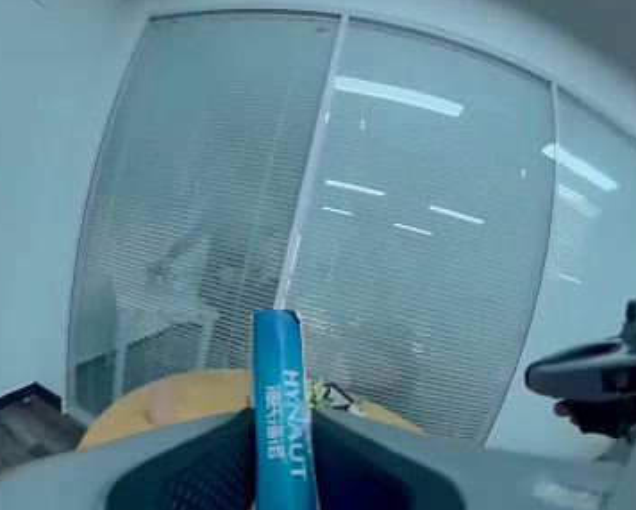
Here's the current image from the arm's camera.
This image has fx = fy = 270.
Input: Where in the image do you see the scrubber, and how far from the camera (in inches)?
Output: I can't answer that: there isn't a scrubber in the photo.
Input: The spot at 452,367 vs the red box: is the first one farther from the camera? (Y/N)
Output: I can't spot any red box.
Input: Of the two, the small package and the spot at 404,353, which is closest to the camera?
Output: The small package.
Input: Could you estimate how far the spot at 197,326 is from the camera?
Output: ~43.1 in.
